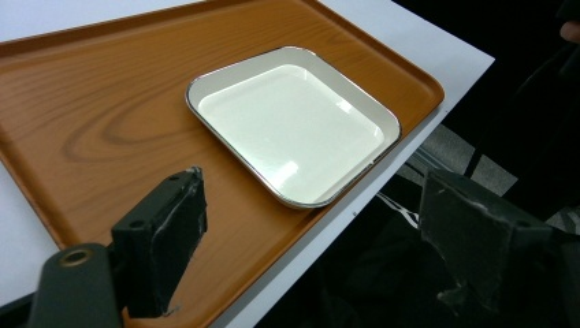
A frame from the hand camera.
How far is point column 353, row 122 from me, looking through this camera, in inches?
It's roughly 11 inches from the lens.
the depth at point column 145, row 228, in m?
I'd estimate 0.06 metres.
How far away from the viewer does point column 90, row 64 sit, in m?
0.26 metres or so.
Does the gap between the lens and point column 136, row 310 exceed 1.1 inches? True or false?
true
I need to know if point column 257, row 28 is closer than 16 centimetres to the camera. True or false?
false
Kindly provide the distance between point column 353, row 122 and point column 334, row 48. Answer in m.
~0.13 metres
